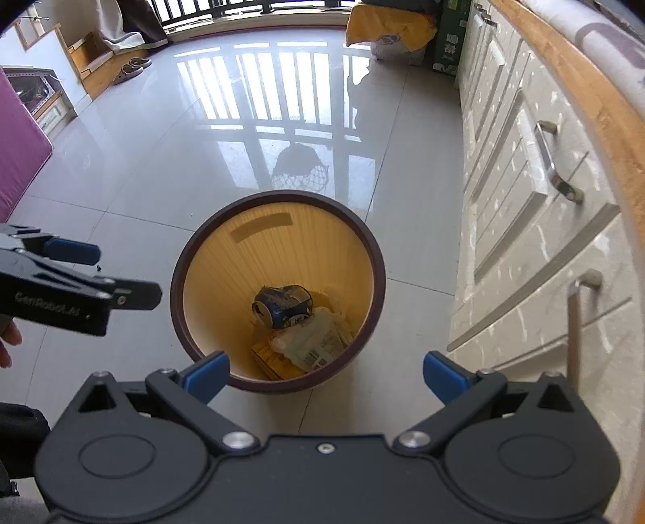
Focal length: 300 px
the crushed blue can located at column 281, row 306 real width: 4.3 inches
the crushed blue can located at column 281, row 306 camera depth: 19.8 inches
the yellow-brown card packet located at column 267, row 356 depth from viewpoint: 20.0 inches
